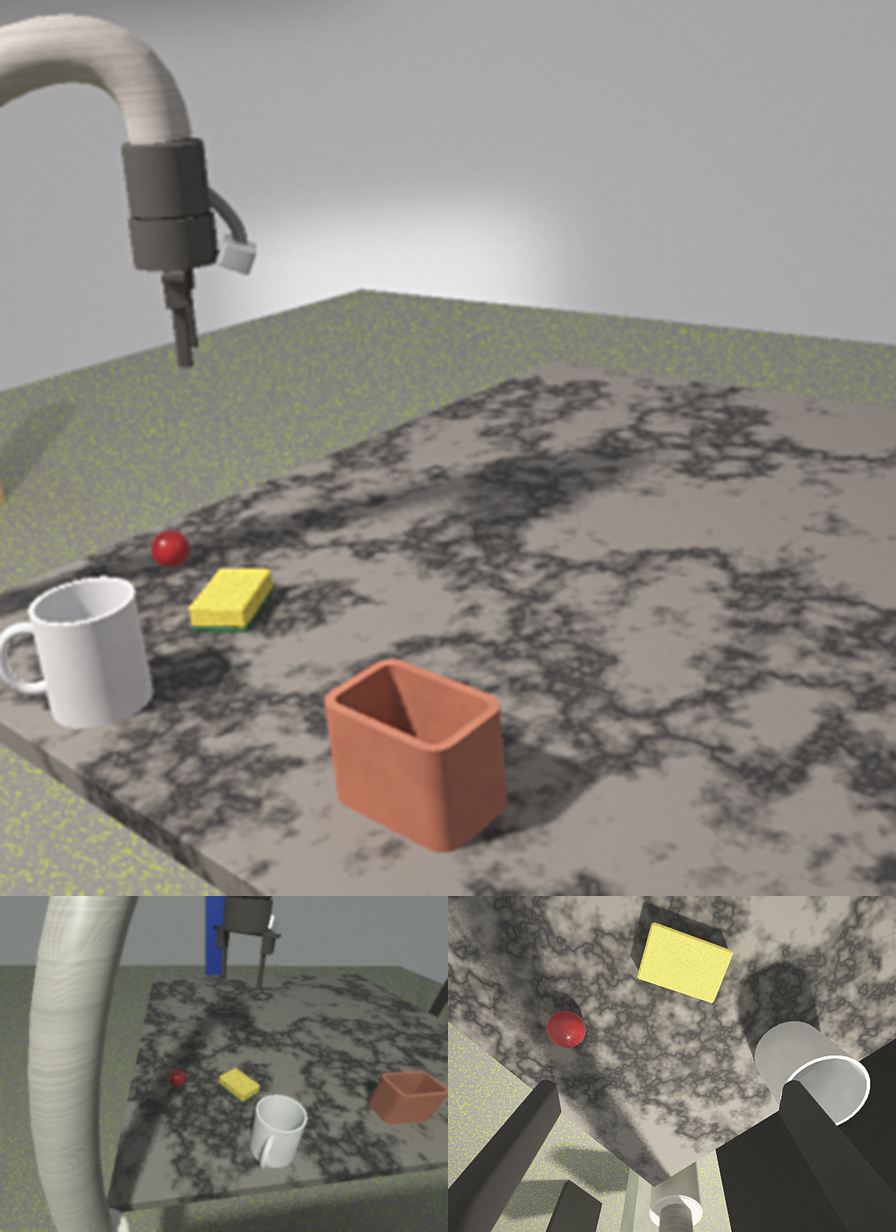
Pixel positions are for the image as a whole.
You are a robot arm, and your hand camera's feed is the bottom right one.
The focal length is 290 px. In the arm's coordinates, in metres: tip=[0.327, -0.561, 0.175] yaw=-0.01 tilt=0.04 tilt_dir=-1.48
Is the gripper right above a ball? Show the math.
Ball: at (566, 1029)
Going straight down, the gripper lands at: (669, 971)
Gap right in the picture ~ -0.113 m
Gap up in the picture ~ -0.059 m
Picture right, in the arm's axes = (cos(yaw), sin(yaw)) = (cos(-0.01), sin(-0.01)) = (1.000, -0.010)
Picture up, in the arm's axes = (-sin(yaw), cos(yaw)) = (0.010, 1.000)
Move = gap right * picture right + gap up * picture up = -0.113 * (1.000, -0.010) + (-0.059) * (0.010, 1.000) = (-0.114, -0.058) m
Target = tip + move = (0.327, -0.561) + (-0.114, -0.058) = (0.213, -0.619) m
Length of the move = sqrt((-0.114)**2 + (-0.058)**2) = 0.128 m
Lined up (within 0.02 m)? 0.128 >= 0.02, so no
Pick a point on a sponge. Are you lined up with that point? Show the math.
Sponge: at (683, 962)
Going straight down, the gripper lands at: (669, 971)
Gap right in the picture ~ 0.015 m
Gap up in the picture ~ 0.009 m
Picture right, in the arm's axes = (cos(yaw), sin(yaw)) = (cos(-0.01), sin(-0.01)) = (1.000, -0.010)
Picture up, in the arm's axes = (-sin(yaw), cos(yaw)) = (0.010, 1.000)
Move = gap right * picture right + gap up * picture up = 0.015 * (1.000, -0.010) + 0.009 * (0.010, 1.000) = (0.015, 0.009) m
Target = tip + move = (0.327, -0.561) + (0.015, 0.009) = (0.342, -0.552) m
Length of the move = sqrt(0.015**2 + 0.009**2) = 0.017 m
Lined up (within 0.02 m)? 0.017 < 0.02, so yes
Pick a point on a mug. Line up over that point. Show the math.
Mug: at (819, 1078)
Going straight down, the gripper lands at: (669, 971)
Gap right in the picture ~ 0.189 m
Gap up in the picture ~ -0.129 m
Picture right, in the arm's axes = (cos(yaw), sin(yaw)) = (cos(-0.01), sin(-0.01)) = (1.000, -0.010)
Picture up, in the arm's axes = (-sin(yaw), cos(yaw)) = (0.010, 1.000)
Move = gap right * picture right + gap up * picture up = 0.189 * (1.000, -0.010) + (-0.129) * (0.010, 1.000) = (0.188, -0.131) m
Target = tip + move = (0.327, -0.561) + (0.188, -0.131) = (0.515, -0.692) m
Length of the move = sqrt(0.188**2 + (-0.131)**2) = 0.229 m
Already lined up (within 0.02 m)? 0.229 >= 0.02, so no
